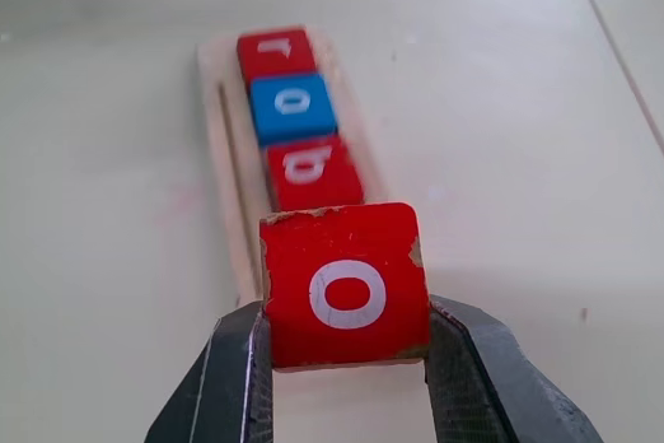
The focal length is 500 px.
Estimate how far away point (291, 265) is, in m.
0.10
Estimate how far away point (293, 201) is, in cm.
17.8
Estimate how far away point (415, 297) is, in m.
0.10
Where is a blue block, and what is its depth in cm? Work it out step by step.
Pixel: (290, 106)
Edge pixels: (254, 113), (329, 100)
Size in pixels = sqrt((329 - 254)^2 + (113 - 100)^2) = 76 px
Real size ≈ 3.1 cm
Depth = focal length * real size / size in pixels = 500 * 3.1 / 76 = 20.4 cm
